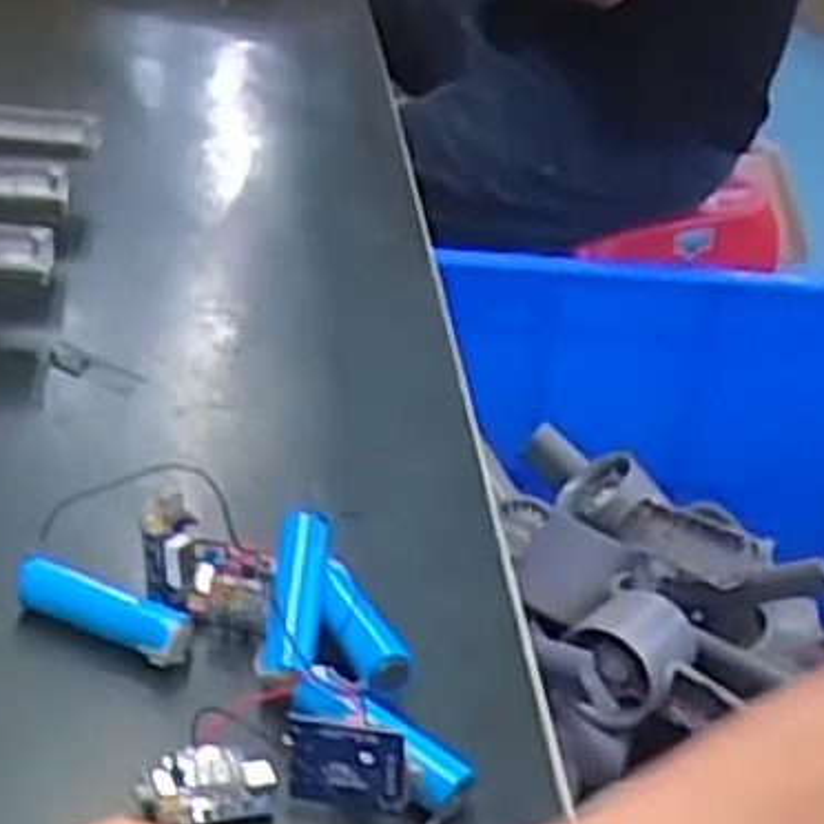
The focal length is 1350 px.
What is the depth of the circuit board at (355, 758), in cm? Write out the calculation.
Opposite edges: (287, 759), (406, 779)
Real span ≈ 2.9 cm
Span in the image = √((406 - 287)² + (779 - 759)²) = 121 px
Distance = focal length · real span / span in the image = 1350 · 2.9 / 121 = 32.4 cm
